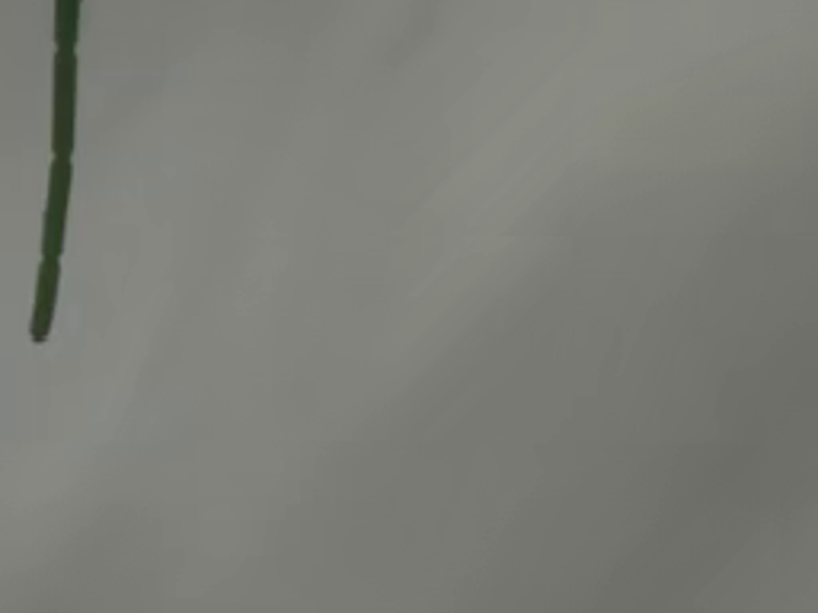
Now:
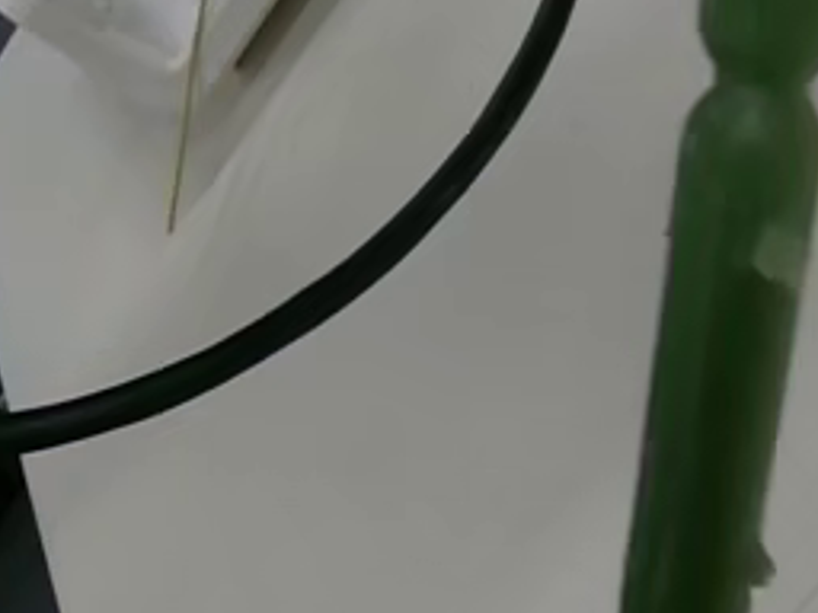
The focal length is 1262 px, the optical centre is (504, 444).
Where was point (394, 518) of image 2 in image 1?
out of view
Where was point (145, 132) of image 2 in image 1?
out of view
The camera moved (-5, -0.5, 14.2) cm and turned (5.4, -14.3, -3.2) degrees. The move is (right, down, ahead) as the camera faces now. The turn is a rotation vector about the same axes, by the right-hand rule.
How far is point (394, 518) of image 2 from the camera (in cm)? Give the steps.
Same point in image 1: out of view, so can't triangulate
Depth ≈ 44.0 cm
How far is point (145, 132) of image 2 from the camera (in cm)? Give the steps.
Same point in image 1: out of view, so can't triangulate
Depth ≈ 71.8 cm
